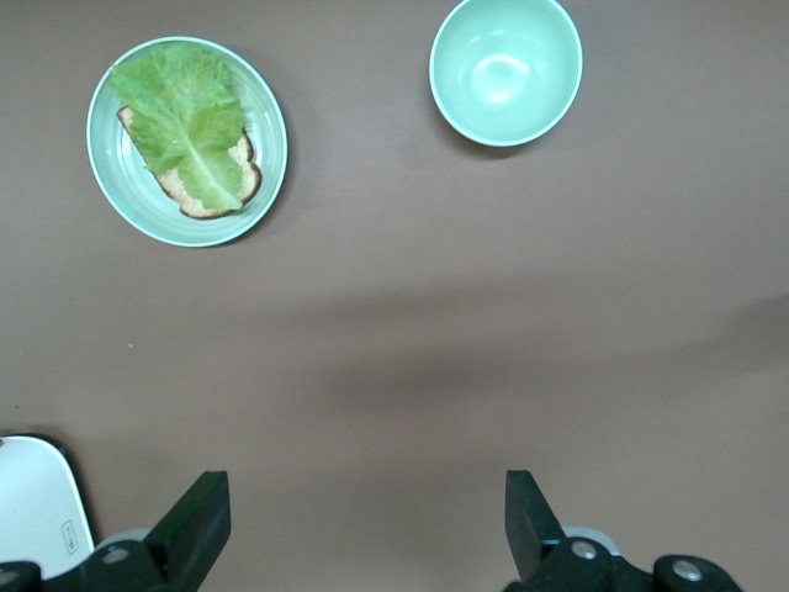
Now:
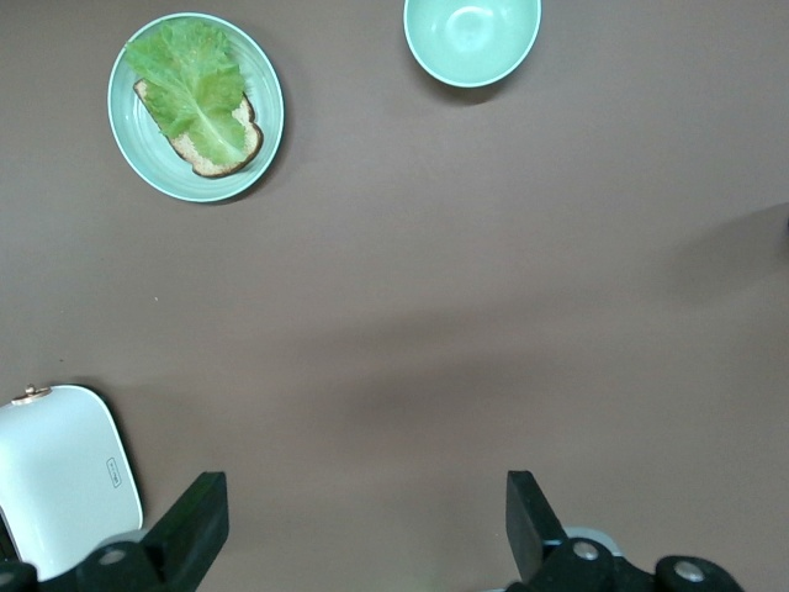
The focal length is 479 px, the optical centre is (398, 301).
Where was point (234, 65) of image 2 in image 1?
[234, 100]
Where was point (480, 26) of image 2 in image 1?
[511, 78]
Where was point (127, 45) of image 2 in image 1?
[113, 67]
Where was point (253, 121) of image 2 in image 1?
[251, 160]
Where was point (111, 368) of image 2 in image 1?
[75, 418]
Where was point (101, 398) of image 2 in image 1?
[61, 452]
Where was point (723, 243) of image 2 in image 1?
[751, 324]
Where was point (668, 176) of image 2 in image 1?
[699, 251]
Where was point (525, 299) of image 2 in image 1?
[538, 370]
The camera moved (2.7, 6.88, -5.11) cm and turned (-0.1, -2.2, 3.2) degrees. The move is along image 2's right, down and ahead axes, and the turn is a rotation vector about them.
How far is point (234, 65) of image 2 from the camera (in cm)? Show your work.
Same point in image 1: (234, 100)
Lens distortion: small
With the camera's turn undone = (234, 100) rotated by (0.1, 2.2, -3.2) degrees = (243, 110)
Disparity in y = 110 - 65 = 45 px
Pixels from centre = 110 - 301 = -191 px
Depth = (focal length · move down - pixels from centre · move ahead) / disparity = (479 · 6.88 - (-191) · (-5.11)) / 45 = (3295.52 - 976.01) / 45 = 2319.51 / 45 = 51.5 cm
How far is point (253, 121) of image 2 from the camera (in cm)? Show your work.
Same point in image 1: (251, 160)
Lens distortion: small
With the camera's turn undone = (251, 160) rotated by (0.1, 2.2, -3.2) degrees = (263, 169)
Disparity in y = 169 - 121 = 48 px
Pixels from centre = 169 - 301 = -132 px
Depth = (focal length · move down - pixels from centre · move ahead) / disparity = (479 · 6.88 - (-132) · (-5.11)) / 48 = (3295.52 - 674.52) / 48 = 2621 / 48 = 54.6 cm
